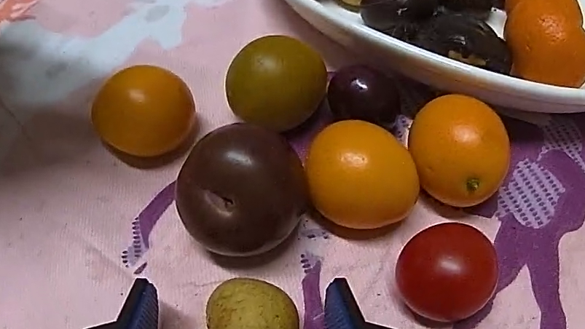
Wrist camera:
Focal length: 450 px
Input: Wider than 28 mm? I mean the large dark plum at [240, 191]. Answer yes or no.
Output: yes
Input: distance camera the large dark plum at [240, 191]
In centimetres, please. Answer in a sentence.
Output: From the viewpoint of this photo, the large dark plum at [240, 191] is 12.5 cm away.
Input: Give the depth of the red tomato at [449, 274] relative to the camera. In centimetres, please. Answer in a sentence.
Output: The distance between the lens and the red tomato at [449, 274] is 11.3 cm.
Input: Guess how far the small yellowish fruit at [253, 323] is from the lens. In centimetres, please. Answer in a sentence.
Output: Looking through the camera, the small yellowish fruit at [253, 323] is about 11.2 cm away.
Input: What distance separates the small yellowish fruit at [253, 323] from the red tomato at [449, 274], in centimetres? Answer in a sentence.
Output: The actual distance between the small yellowish fruit at [253, 323] and the red tomato at [449, 274] is close to 5.5 cm.
